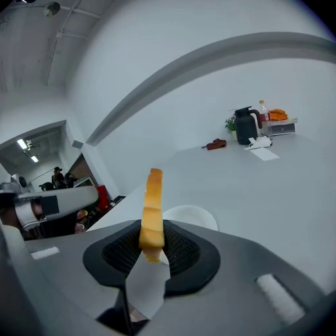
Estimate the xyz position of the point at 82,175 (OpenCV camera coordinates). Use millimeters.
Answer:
(-3120, 278, 2863)

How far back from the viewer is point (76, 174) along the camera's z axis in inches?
126.73

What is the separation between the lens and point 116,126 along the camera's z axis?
119.1cm

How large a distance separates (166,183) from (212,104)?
71.3 cm

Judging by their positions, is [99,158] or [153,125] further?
[99,158]

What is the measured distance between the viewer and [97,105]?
0.973 meters

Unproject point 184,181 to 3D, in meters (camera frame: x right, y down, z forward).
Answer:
(0.067, 0.056, 0.411)

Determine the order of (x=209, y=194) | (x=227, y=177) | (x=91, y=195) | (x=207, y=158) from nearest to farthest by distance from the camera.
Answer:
(x=91, y=195)
(x=209, y=194)
(x=227, y=177)
(x=207, y=158)

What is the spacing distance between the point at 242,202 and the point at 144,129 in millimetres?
1061

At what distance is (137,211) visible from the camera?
319 millimetres

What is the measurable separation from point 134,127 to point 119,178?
3.396 ft

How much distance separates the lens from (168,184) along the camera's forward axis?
43.1 centimetres

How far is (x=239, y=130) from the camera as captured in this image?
0.517 meters

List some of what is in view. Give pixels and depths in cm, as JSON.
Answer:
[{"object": "plate", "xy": [195, 216], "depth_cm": 22.5}]

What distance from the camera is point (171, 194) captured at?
0.356m

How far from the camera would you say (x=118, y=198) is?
1929mm

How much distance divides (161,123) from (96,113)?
38.23 inches

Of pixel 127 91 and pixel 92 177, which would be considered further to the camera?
pixel 92 177
